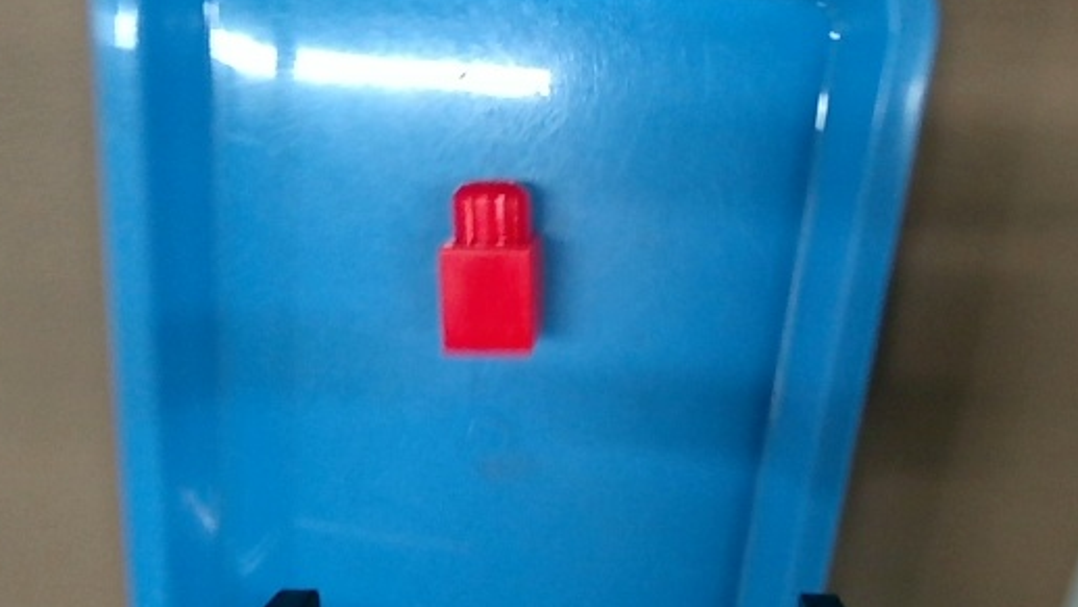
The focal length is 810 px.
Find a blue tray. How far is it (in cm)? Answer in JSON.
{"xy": [165, 349], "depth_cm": 28.8}
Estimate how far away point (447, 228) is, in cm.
29.6
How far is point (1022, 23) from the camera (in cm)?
27.0
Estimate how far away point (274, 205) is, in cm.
29.5
